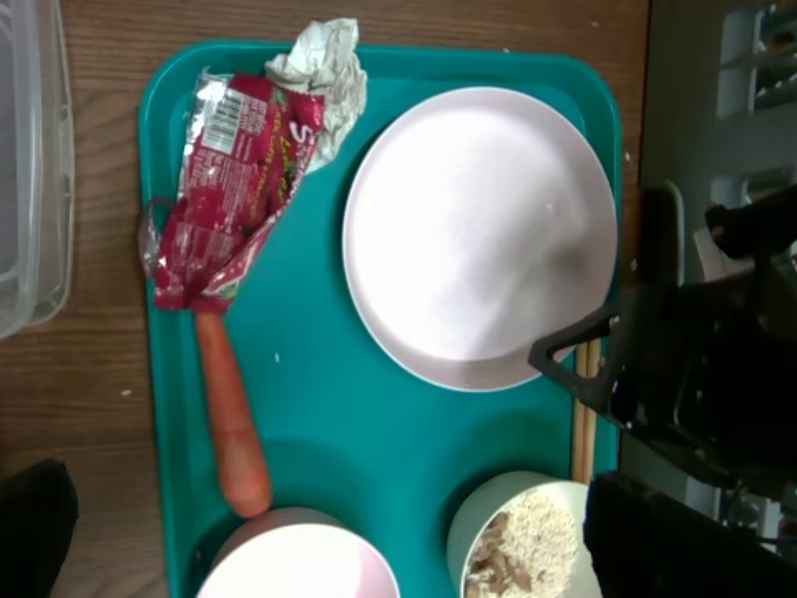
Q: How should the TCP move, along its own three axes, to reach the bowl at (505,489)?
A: Right 11.0 centimetres, then down 18.6 centimetres, then forward 18.3 centimetres.
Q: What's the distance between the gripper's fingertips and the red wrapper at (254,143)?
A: 23.4 centimetres.
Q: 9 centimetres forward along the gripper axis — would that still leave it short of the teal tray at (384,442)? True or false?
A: True.
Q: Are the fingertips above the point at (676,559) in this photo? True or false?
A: True.
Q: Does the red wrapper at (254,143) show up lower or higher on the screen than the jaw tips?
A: Higher.
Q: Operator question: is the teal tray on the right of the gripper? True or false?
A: True.
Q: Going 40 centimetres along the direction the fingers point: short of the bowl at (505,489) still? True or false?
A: False.
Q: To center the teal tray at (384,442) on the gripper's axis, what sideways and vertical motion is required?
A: Right 3.4 centimetres, then down 16.6 centimetres.
